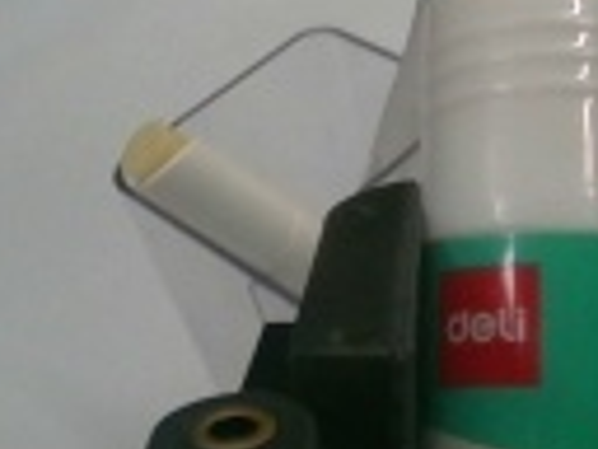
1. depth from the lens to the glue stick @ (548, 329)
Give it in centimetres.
Around 8.4 centimetres.
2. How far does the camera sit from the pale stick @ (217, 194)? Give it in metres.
I'd estimate 0.165 metres.
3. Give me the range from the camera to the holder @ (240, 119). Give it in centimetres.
Somewhere near 22.3 centimetres.
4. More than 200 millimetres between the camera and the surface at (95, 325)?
yes
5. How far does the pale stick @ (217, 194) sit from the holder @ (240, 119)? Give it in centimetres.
6.1 centimetres
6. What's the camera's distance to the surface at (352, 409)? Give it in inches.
I'd say 2.9 inches.
